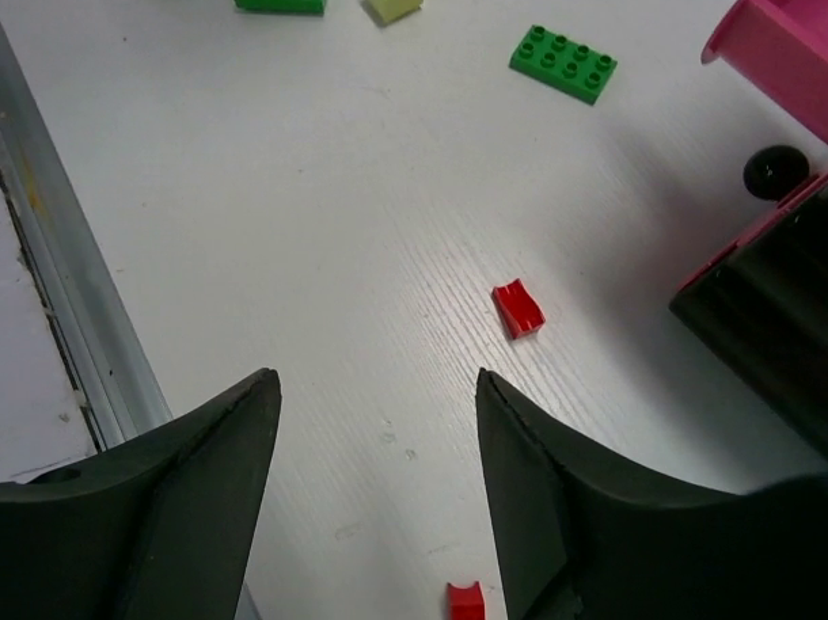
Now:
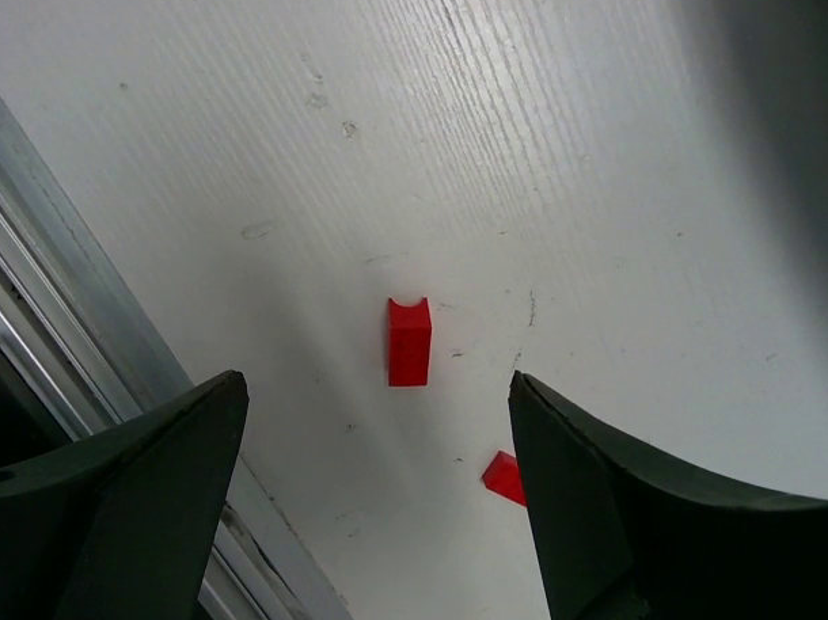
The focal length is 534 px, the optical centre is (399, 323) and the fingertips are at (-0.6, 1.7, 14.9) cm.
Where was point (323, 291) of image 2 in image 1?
[395, 578]
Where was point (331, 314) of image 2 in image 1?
[402, 599]
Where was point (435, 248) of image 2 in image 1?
[480, 538]
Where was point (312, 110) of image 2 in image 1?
[385, 444]
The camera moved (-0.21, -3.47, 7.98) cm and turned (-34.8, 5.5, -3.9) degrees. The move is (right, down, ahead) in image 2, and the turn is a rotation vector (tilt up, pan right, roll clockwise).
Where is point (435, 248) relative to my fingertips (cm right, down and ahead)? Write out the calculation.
Match in image 1: (480, 538)
Lens distortion: small
Without the rotation = (480, 538) rotated by (34.8, -5.5, 3.9) degrees = (421, 204)
Disparity in y = 204 − 248 = -44 px
Pixels from centre = 204 − 323 = -119 px
Depth = (focal length × move down − pixels from centre × move ahead) / disparity = (534 × (-3.47) − (-119) × 7.98) / (-44) = (-1852.98 − (-949.62)) / (-44) = -903.36 / (-44) = 20.5 cm
Right of the camera = (x − centre x) × depth / focal length = (435 − 399) × 20.5 / 534 = 1.4 cm
Down from the camera = (y − centre y) × depth / focal length = (248 − 323) × 20.5 / 534 = -2.9 cm
Offset = (right, down, depth) − fingertips = (1.4, -2.9, 20.5) − (-0.6, 1.7, 14.9) = (2.0, -4.6, 5.6) cm
Between the fingers? no
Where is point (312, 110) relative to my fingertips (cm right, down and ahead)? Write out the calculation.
Match in image 1: (385, 444)
Lens distortion: small
Without the rotation = (385, 444) rotated by (34.8, -5.5, 3.9) degrees = (333, 103)
Disparity in x = 333 − 312 = 21 px
Pixels from centre = 333 − 399 = -66 px
Depth = (focal length × move right − pixels from centre × move ahead) / disparity = (534 × (-0.21) − (-66) × 7.98) / 21 = (-112.14 − (-526.68)) / 21 = 414.54 / 21 = 19.7 cm
Right of the camera = (x − centre x) × depth / focal length = (312 − 399) × 19.7 / 534 = -3.2 cm
Down from the camera = (y − centre y) × depth / focal length = (110 − 323) × 19.7 / 534 = -7.9 cm
Offset = (right, down, depth) − fingertips = (-3.2, -7.9, 19.7) − (-0.6, 1.7, 14.9) = (-2.6, -9.6, 4.8) cm
Between the fingers? no
